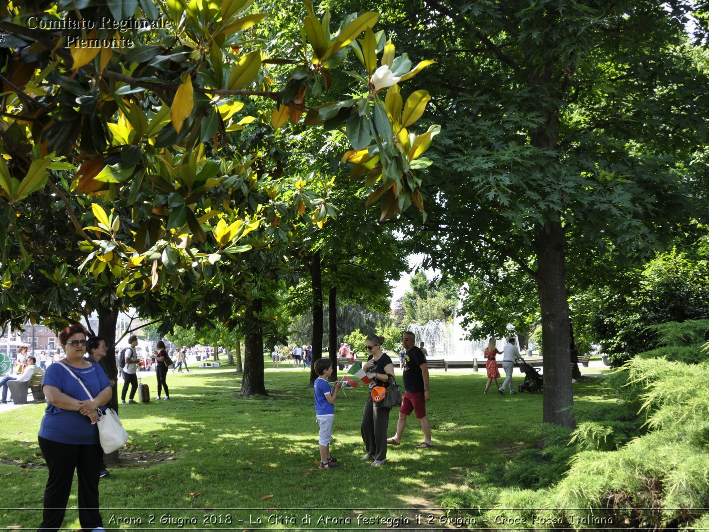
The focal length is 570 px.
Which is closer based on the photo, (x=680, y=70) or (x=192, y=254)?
(x=192, y=254)

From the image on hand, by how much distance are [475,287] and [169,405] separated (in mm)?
11038

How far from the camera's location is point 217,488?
7140 mm

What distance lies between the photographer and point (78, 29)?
2.19 m

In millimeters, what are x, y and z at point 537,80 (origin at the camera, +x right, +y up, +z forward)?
(2636, 2673, 8193)

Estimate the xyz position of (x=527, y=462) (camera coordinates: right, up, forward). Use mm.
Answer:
(1857, -2109, 6106)

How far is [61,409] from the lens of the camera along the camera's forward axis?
16.4 feet

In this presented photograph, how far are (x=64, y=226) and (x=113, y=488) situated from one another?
10.9 feet

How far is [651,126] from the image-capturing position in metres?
7.80

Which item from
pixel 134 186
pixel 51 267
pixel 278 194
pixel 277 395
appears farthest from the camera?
pixel 277 395

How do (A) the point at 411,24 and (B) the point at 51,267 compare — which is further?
(A) the point at 411,24

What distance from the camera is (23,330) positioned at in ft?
27.3

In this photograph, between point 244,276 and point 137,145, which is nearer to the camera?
point 137,145

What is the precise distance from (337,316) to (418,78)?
50456 mm

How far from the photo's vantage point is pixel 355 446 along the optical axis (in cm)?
968

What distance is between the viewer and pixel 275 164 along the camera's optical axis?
25.8ft

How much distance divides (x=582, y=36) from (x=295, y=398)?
48.4 feet

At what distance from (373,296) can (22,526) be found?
1863 cm

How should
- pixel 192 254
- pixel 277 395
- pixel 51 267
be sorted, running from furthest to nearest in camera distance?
pixel 277 395 → pixel 51 267 → pixel 192 254

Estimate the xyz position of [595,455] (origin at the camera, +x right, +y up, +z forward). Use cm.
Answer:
(192, -152, 453)

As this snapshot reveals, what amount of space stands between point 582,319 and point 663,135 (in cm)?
1238

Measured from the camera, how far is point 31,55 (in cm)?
223

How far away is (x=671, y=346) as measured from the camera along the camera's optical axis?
5.43 m
